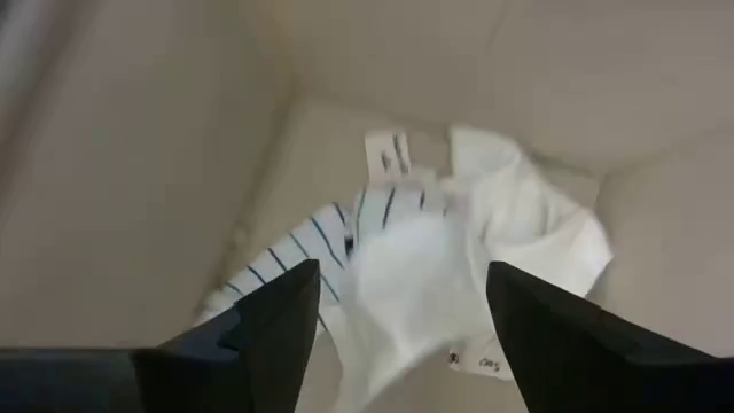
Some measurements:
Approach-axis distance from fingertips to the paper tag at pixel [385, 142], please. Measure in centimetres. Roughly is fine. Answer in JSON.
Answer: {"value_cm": 21}
